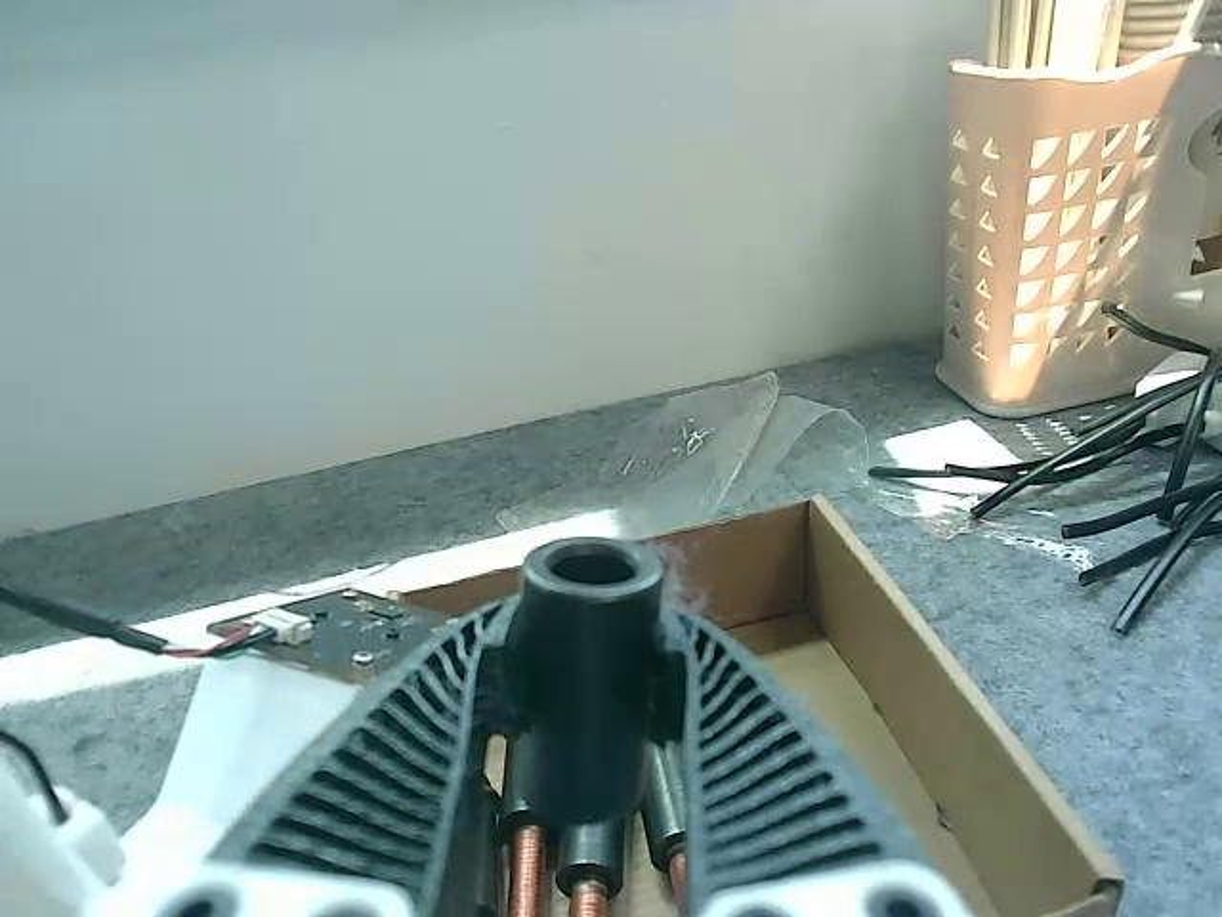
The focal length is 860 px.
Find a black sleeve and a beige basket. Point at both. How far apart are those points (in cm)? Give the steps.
Black sleeve: at (587, 658), depth ≈ 11.0 cm
Beige basket: at (1070, 211), depth ≈ 38.1 cm
Difference across the image ≈ 24.0 cm
Depth difference = 38.1 − 11.0 = 27.1 cm
Distance = √(difference across the image² + depth difference²) = √(24.0² + 27.1²) = 36.2 cm
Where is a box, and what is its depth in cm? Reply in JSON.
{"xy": [900, 658], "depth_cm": 25.2}
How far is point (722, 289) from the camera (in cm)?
48.8
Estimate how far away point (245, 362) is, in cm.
44.3
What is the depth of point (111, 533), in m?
0.44
